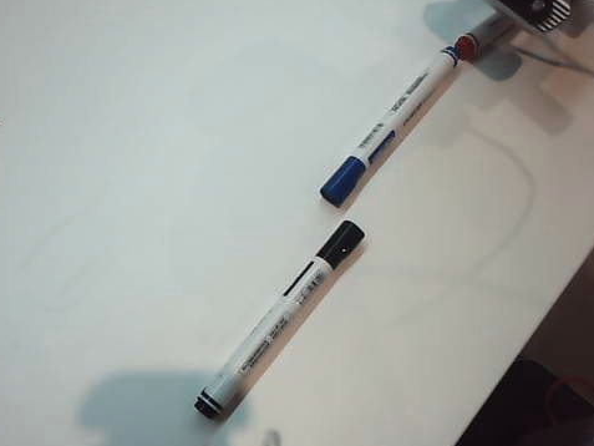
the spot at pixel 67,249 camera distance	0.35 meters
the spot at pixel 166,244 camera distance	0.35 meters
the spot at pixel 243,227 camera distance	0.36 meters
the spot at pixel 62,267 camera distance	0.35 meters
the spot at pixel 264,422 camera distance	0.32 meters
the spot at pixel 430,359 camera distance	0.34 meters
